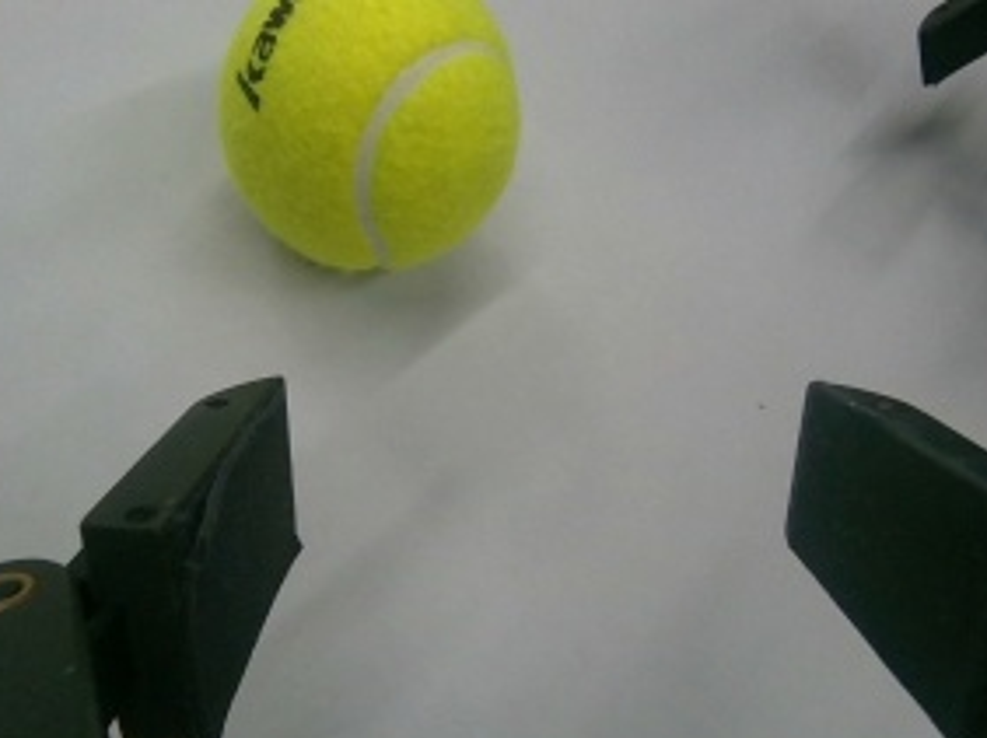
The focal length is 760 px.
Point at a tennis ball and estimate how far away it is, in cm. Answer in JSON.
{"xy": [365, 82], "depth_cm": 13.8}
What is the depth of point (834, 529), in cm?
9.5
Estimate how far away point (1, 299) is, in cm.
16.3
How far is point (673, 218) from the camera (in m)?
0.236
